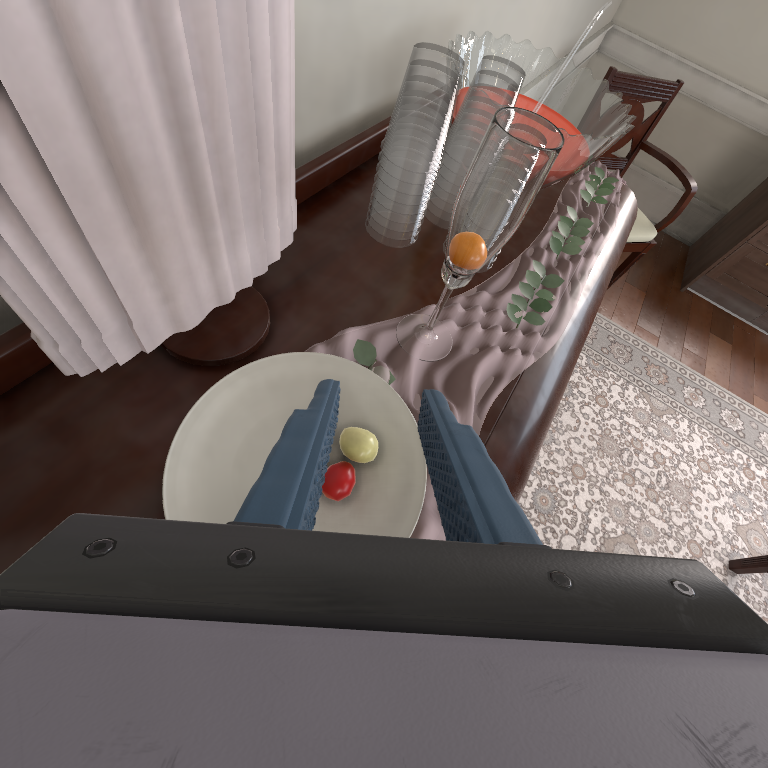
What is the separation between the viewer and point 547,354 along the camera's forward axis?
494 mm

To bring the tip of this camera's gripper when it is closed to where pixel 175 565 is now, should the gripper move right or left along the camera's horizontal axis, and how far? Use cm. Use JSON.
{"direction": "left", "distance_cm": 3.3}

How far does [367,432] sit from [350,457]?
2.3cm

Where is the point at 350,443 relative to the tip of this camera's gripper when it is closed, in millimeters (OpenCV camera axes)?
(-23, 34, 81)

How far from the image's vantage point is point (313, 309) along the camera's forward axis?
44.6cm

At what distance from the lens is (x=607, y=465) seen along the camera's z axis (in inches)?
63.01

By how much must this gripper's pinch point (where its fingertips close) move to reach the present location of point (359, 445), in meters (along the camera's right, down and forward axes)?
(-0.016, 0.035, 0.079)

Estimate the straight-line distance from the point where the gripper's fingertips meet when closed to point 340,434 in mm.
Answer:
121

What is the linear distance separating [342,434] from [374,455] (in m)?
0.030

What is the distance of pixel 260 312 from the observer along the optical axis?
1.356 ft

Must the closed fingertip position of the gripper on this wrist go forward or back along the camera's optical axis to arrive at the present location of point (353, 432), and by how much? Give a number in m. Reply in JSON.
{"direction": "forward", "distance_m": 0.087}

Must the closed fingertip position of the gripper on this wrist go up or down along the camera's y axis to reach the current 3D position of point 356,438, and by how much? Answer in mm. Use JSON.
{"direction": "down", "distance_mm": 30}

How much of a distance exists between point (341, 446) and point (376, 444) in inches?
1.08

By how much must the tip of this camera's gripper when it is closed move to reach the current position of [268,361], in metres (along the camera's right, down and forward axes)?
(-0.098, -0.031, 0.118)

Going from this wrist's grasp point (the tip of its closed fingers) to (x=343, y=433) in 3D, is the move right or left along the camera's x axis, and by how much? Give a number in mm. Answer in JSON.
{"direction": "left", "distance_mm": 30}

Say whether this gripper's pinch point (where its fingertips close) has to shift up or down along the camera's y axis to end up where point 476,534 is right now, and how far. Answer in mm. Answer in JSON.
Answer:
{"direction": "down", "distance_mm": 28}

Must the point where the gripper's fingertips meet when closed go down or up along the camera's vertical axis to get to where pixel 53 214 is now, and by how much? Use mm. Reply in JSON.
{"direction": "up", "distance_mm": 103}

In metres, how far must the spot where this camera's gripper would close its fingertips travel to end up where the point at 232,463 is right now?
0.160

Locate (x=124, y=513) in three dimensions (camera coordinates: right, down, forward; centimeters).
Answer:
(-20.8, 10.4, 30.2)

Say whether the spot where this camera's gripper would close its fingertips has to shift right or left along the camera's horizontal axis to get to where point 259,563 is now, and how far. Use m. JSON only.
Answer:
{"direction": "left", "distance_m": 0.019}
